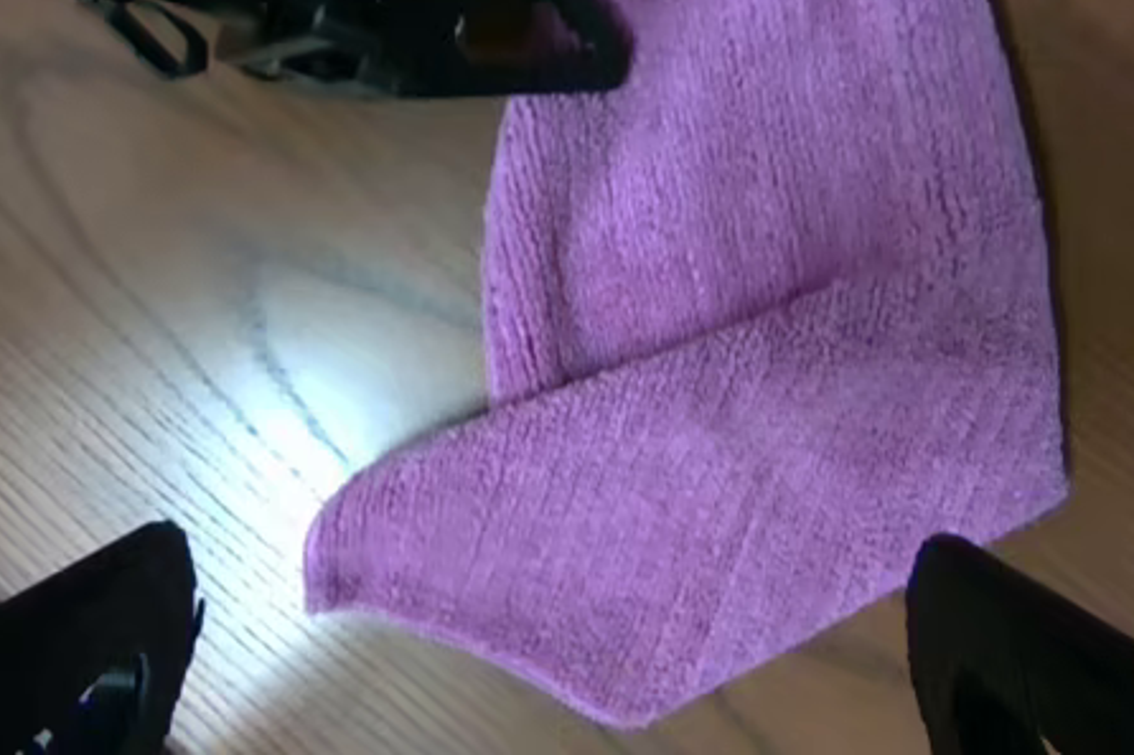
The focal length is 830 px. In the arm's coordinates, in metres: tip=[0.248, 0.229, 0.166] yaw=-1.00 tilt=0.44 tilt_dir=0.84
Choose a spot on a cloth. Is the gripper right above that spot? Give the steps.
Cloth: pixel (774, 364)
Going straight down, the gripper lands at: (613, 405)
Gap right in the picture ≈ 0.049 m
Gap up in the picture ≈ 0.012 m
Picture right, in the arm's axes = (cos(yaw), sin(yaw)) = (cos(-1.00), sin(-1.00)) = (0.540, -0.841)
Picture up, in the arm's axes = (-sin(yaw), cos(yaw)) = (0.841, 0.540)
Move = gap right × picture right + gap up × picture up = 0.049 × (0.540, -0.841) + 0.012 × (0.841, 0.540) = (0.037, -0.035) m
New position = tip + move = (0.248, 0.229) + (0.037, -0.035) = (0.285, 0.194) m
Length of the move = √(0.037² + (-0.035)²) = 0.051 m
Lined up (within 0.02 m)? 0.051 ≥ 0.02, so no
